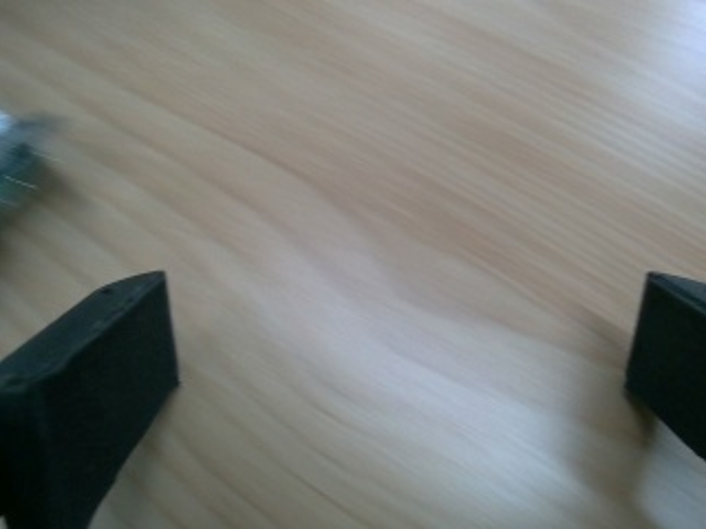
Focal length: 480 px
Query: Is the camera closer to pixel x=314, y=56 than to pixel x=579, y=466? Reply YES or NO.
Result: NO
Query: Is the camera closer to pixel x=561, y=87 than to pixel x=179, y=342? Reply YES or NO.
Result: NO
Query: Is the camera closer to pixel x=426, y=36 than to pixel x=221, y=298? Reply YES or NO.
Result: NO
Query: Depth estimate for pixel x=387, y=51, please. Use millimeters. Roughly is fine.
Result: 141 mm
